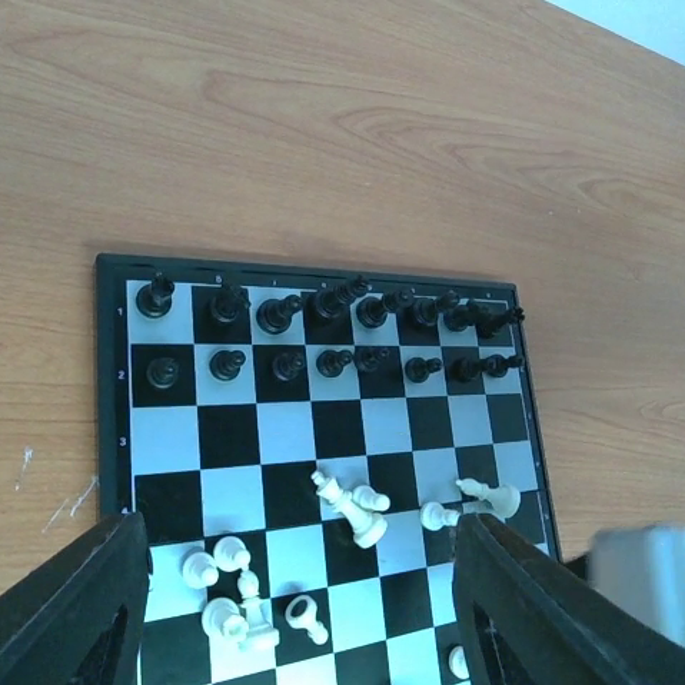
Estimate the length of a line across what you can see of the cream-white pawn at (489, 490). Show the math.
Actual size: about 3.0 cm
Opposite edges: (472, 479), (516, 508)
Apparent size = sqrt((516 - 472)^2 + (508 - 479)^2) = 53 px
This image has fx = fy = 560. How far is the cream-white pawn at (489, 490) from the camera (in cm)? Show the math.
Depth = focal length * actual size / apparent size = 560 * 3.0 / 53 = 31.7 cm
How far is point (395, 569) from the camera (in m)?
0.305
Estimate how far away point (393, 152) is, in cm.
39.6
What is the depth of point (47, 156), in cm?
29.3
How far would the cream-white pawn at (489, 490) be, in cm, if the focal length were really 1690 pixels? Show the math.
Depth = focal length * actual size / apparent size = 1690 * 3.0 / 53 = 95.7 cm
